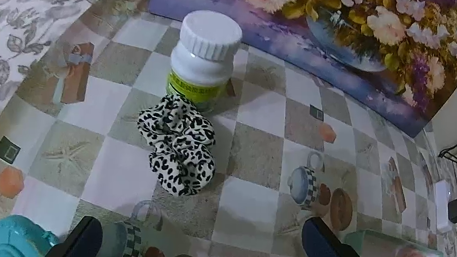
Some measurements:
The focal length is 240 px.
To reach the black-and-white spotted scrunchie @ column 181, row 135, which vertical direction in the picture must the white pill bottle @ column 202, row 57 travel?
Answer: Down
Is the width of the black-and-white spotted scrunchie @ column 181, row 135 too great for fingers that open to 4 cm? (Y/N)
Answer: Y
